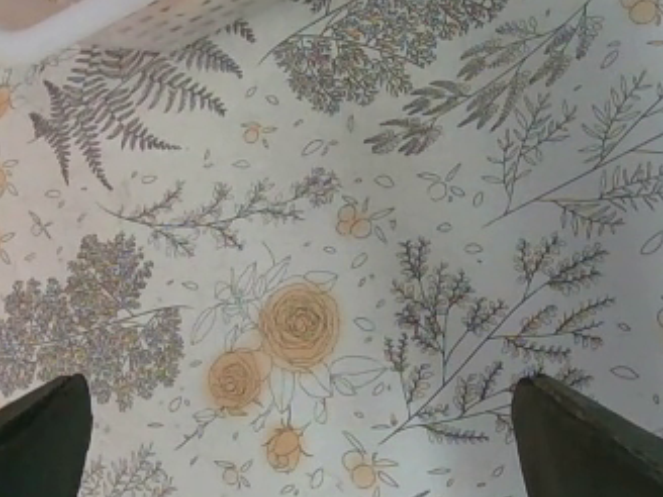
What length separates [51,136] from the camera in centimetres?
41.9

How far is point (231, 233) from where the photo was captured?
14.67 inches

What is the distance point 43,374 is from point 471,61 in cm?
26.0

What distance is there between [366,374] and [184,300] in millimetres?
98

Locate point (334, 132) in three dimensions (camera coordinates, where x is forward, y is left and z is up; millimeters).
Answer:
(361, -1, 52)

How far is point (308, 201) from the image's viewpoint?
1.185 ft

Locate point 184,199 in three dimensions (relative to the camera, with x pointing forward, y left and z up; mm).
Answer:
(384, 71, 24)

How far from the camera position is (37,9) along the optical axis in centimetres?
33.3

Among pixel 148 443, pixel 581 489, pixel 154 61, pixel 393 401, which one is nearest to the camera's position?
pixel 581 489

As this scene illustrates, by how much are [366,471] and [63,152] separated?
0.228 m

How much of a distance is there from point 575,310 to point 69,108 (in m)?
0.274

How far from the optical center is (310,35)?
14.63 inches

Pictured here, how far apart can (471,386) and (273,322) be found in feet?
0.307

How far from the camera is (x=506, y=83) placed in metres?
0.336

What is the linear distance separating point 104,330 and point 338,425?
0.132m

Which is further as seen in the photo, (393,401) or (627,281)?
(393,401)

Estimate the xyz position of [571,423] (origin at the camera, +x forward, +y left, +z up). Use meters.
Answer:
(0.119, -0.036, -0.026)

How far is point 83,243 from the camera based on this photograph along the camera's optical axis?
0.402m

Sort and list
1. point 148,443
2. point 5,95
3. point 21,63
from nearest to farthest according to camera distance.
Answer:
1. point 21,63
2. point 148,443
3. point 5,95

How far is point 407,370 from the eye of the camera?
0.335 meters

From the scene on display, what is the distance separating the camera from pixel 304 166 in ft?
1.193

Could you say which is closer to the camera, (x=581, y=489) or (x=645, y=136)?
(x=581, y=489)

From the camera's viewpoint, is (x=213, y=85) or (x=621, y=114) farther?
(x=213, y=85)
